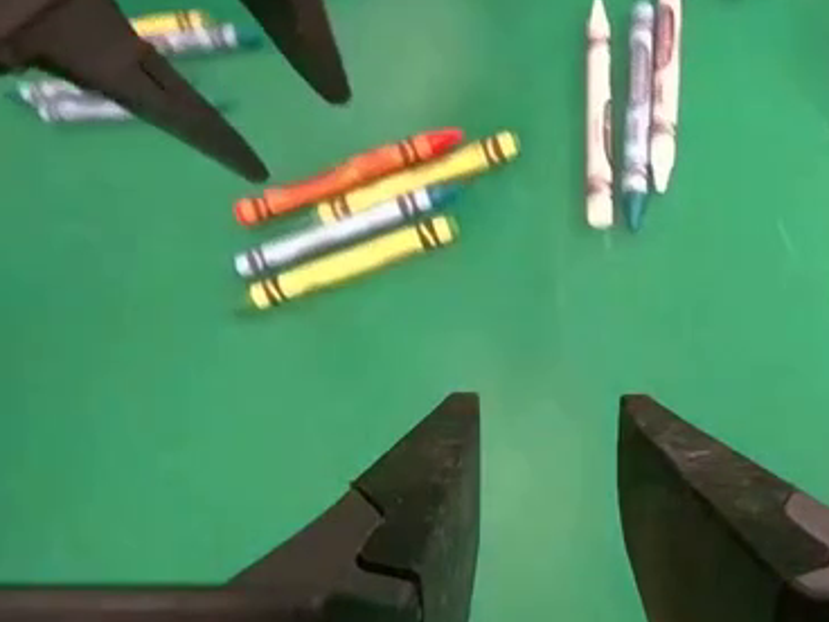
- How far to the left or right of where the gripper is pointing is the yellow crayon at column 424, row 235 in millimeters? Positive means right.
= -36
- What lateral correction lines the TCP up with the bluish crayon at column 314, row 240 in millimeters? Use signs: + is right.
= -78
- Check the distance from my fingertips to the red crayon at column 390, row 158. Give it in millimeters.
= 191
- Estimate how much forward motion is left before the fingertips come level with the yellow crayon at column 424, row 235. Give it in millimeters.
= 162
